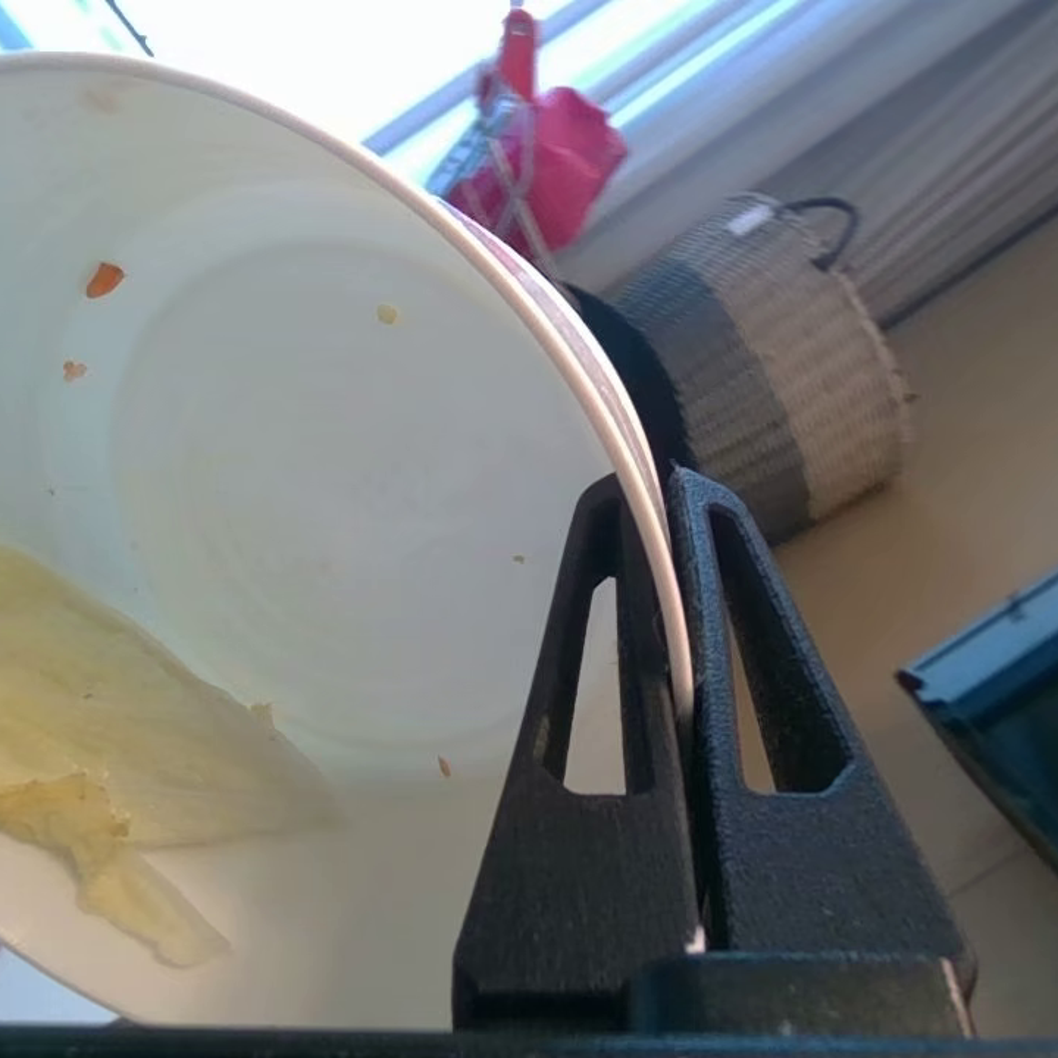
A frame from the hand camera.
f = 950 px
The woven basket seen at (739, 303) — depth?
It's roughly 109.9 cm from the lens.
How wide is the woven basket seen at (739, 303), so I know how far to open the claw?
Close to 24.3 cm.
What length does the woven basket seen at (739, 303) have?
Looks like 39.0 cm.
